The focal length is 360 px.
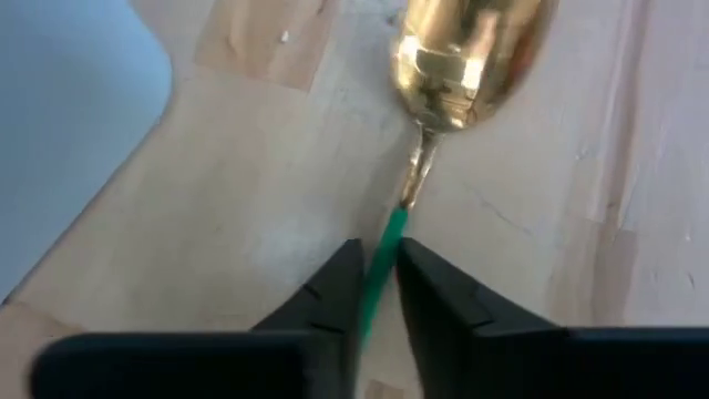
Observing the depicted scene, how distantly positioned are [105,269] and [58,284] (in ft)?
0.051

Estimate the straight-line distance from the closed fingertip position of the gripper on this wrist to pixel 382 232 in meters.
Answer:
0.008

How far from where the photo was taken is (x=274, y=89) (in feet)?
0.389

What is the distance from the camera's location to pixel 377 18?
12.1 cm

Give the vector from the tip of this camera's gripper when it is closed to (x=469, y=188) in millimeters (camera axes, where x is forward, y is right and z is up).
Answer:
(2, 25, 21)

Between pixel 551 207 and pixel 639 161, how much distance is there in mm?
31

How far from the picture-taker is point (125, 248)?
0.113m

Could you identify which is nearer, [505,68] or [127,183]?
[505,68]

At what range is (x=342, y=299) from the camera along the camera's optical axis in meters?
0.070

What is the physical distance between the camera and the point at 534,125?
11.3 centimetres

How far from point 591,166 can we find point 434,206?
0.050 m

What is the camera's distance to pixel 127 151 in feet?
0.370

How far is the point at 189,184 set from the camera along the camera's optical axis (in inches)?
4.53

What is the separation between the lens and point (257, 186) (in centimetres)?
11.4

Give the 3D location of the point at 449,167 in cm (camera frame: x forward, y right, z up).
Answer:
(11.3, 3.0, 0.9)

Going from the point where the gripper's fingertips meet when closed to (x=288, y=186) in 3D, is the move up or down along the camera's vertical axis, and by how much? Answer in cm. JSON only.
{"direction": "up", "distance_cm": 2.2}

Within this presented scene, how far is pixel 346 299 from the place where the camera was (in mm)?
70

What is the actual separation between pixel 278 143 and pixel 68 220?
6.8cm

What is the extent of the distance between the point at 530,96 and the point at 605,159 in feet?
0.098

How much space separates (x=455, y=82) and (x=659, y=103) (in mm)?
71

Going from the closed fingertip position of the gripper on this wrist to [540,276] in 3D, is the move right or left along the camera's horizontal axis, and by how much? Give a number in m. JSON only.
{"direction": "right", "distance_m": 0.045}

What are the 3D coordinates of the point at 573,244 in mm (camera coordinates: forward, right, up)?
(108, 66, -14)

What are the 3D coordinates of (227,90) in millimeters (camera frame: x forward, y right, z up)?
(119, -41, 35)

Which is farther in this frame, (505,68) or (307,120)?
(307,120)
